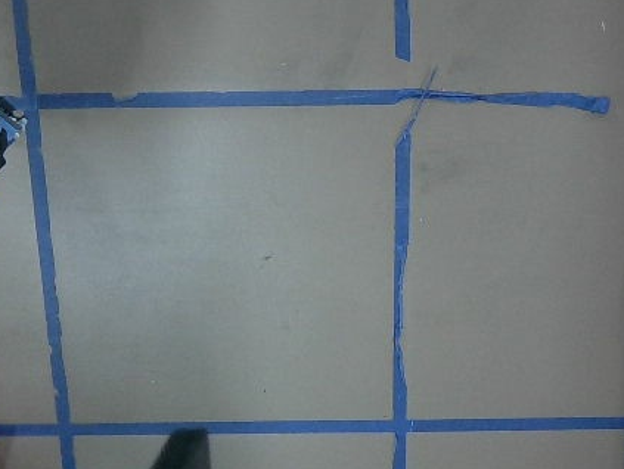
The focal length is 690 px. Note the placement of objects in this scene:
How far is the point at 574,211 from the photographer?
451 mm

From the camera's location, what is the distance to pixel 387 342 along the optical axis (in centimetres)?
48.4

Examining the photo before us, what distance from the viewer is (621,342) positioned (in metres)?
0.47

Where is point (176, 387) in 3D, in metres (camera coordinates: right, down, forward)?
(-0.096, 0.108, 0.503)

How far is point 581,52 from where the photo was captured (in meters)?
0.42

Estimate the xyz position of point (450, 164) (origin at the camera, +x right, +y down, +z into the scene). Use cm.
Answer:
(9.2, -4.6, 44.8)

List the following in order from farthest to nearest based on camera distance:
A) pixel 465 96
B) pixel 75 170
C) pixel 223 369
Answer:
1. pixel 223 369
2. pixel 75 170
3. pixel 465 96

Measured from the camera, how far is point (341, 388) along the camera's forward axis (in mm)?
495

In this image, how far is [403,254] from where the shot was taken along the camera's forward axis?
0.47m

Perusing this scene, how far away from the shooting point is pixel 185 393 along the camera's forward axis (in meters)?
0.50

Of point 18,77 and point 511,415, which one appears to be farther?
point 511,415

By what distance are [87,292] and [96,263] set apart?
2.3cm

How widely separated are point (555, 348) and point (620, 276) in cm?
6.8

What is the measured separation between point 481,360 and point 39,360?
31.2 centimetres

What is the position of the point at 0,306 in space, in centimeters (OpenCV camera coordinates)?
(-21.5, 4.9, 49.5)

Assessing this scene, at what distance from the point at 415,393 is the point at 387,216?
0.432ft

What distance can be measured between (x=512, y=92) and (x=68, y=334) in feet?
1.14

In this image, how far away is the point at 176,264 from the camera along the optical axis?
0.48 m

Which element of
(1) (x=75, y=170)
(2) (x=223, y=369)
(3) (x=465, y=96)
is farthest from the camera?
(2) (x=223, y=369)

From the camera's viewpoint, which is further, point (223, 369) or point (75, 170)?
point (223, 369)

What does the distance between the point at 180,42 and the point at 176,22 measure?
0.040 feet

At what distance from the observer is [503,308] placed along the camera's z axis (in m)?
0.47

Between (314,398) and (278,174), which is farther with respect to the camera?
(314,398)
